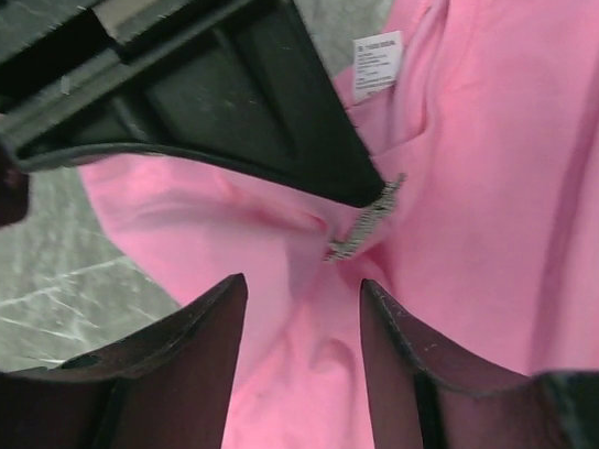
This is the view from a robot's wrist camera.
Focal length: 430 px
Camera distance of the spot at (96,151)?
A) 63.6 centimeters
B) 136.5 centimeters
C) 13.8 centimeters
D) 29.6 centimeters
C) 13.8 centimeters
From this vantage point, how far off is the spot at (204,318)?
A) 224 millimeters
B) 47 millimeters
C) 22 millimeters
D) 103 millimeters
D) 103 millimeters
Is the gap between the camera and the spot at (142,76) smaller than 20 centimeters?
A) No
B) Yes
B) Yes
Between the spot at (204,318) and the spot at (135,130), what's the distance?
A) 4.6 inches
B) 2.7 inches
B) 2.7 inches
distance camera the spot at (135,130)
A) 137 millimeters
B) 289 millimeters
A) 137 millimeters
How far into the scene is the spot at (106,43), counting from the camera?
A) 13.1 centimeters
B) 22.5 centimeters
A) 13.1 centimeters
